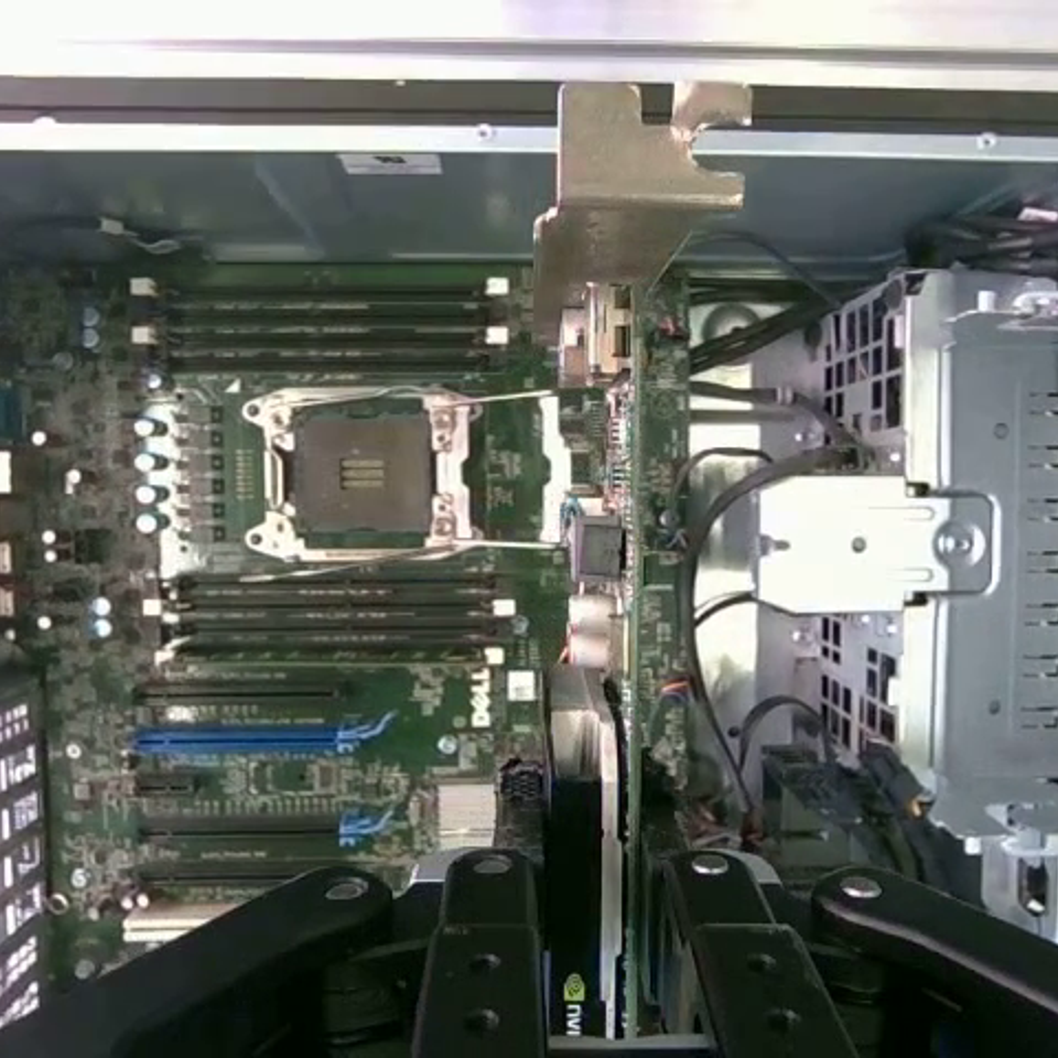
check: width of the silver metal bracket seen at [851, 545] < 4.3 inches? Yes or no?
yes
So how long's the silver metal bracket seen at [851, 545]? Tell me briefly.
The longest measurement of the silver metal bracket seen at [851, 545] is around 3.3 inches.
